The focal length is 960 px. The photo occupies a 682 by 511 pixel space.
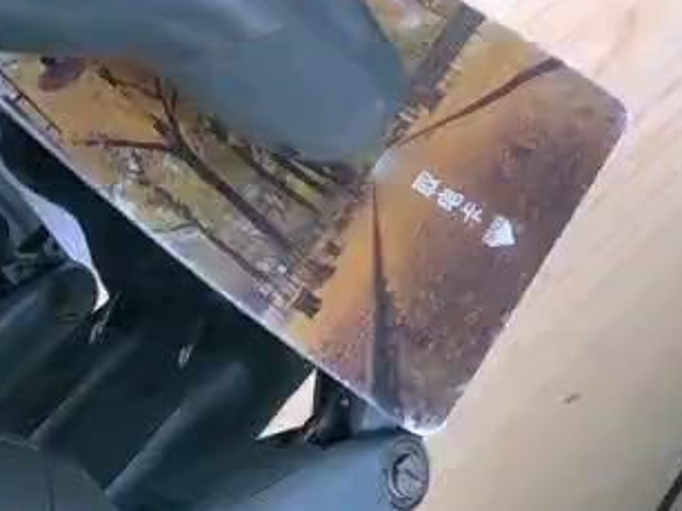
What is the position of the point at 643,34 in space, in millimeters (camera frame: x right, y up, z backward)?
(94, 69, -296)

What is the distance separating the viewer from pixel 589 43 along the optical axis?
28.4cm

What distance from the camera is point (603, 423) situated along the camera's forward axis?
351 mm

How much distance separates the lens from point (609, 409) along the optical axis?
0.35m

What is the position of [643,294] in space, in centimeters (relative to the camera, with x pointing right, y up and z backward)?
(10.8, -1.4, -34.0)

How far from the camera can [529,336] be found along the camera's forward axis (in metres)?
0.31

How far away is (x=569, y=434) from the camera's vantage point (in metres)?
0.34

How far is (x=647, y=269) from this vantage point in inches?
13.24

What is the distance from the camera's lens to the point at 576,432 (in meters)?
0.34

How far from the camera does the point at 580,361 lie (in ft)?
1.09

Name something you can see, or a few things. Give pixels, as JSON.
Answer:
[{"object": "card", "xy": [372, 221]}]
